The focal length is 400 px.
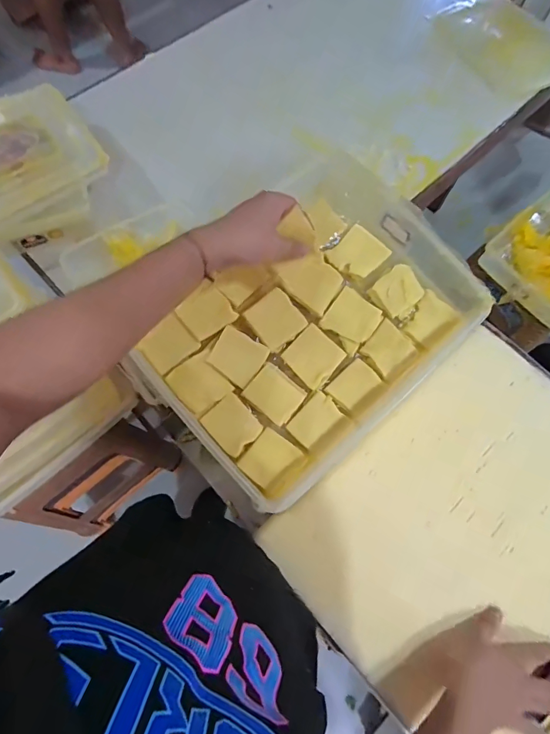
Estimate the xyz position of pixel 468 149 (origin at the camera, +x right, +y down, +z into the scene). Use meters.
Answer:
(0.513, -0.576, 1.059)

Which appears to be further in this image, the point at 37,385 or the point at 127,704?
the point at 37,385

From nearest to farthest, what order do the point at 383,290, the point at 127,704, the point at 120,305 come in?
the point at 127,704
the point at 120,305
the point at 383,290

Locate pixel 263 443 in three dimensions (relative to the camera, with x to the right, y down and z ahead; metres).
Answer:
(-0.013, 0.088, 0.456)

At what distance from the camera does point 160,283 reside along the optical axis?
14.20 inches

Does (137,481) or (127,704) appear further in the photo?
(137,481)

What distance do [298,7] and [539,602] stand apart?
62.89 inches

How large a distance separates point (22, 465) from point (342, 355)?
0.57 metres

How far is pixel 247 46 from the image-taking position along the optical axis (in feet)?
3.57

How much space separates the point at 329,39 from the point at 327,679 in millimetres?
1963

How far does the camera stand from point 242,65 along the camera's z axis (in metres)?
1.10

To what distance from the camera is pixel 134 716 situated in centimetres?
17.9

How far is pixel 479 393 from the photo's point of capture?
0.62 meters

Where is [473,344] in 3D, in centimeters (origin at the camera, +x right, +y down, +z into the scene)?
(31.0, -3.4, 62.4)

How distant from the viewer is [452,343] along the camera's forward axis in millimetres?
500

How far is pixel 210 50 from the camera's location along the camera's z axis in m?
1.07

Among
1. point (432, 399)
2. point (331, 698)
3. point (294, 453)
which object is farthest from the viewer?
point (331, 698)

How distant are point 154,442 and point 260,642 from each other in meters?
0.93

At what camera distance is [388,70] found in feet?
3.89

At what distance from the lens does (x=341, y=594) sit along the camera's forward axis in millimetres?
525

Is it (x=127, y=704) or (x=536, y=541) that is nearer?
(x=127, y=704)

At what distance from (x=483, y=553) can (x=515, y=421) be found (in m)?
0.20

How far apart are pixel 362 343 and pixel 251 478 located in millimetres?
214
